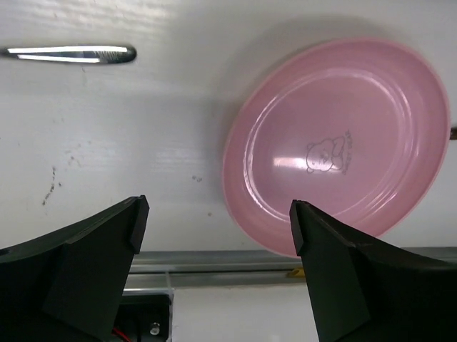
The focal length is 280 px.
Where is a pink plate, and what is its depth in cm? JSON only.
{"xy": [343, 132], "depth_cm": 24.9}
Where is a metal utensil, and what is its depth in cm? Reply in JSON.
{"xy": [72, 53], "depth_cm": 19.3}
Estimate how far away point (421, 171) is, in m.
0.263
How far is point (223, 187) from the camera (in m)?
0.233
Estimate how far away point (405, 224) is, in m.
0.313
